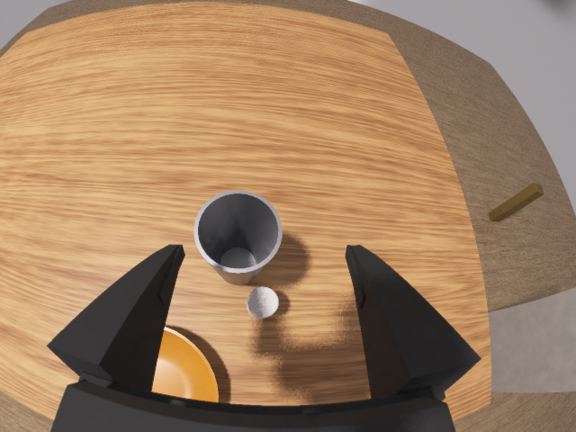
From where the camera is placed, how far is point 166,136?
342 millimetres

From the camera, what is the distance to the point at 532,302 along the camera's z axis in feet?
2.84

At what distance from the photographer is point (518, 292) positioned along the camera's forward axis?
1.40 m

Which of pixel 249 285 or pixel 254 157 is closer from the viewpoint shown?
pixel 249 285

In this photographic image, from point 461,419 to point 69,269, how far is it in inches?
73.04

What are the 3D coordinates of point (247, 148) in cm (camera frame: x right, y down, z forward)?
(-5.7, -9.4, 35.5)

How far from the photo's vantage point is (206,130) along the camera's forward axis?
0.36 meters

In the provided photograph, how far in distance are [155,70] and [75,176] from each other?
255mm

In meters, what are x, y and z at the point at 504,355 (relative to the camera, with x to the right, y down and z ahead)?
(1.202, 0.772, 0.952)

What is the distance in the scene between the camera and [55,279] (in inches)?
8.96

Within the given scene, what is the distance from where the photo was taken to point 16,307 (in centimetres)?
19.5

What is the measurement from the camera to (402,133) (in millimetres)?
437

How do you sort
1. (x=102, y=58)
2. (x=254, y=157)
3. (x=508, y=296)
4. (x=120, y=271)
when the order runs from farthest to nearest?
(x=508, y=296) → (x=102, y=58) → (x=254, y=157) → (x=120, y=271)

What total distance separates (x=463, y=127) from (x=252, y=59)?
2494 millimetres

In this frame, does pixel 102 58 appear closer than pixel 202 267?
No

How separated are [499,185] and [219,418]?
2.67m

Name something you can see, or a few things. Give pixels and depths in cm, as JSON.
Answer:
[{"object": "cup", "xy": [238, 235], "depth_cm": 26.3}, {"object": "cylinder", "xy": [262, 302], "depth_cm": 23.2}]

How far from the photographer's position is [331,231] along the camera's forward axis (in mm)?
324
